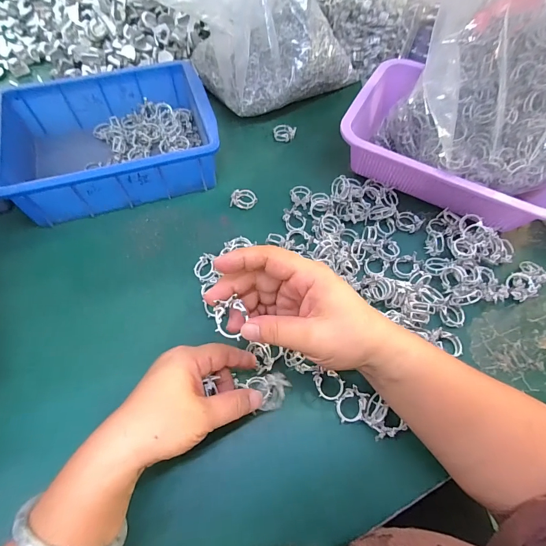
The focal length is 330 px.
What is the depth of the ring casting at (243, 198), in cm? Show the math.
Endpoints: (230, 199), (257, 199)
Actual span ≈ 3.5 cm
Span in pixels = 257 − 230 = 27 px
Depth = focal length × actual span ÷ span in pixels = 330 × 3.5 ÷ 27 = 42.8 cm
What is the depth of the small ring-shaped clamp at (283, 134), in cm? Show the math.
Endpoints: (272, 133), (295, 133)
Actual span ≈ 3.4 cm
Span in pixels = 295 − 272 = 23 px
Depth = focal length × actual span ÷ span in pixels = 330 × 3.4 ÷ 23 = 48.8 cm
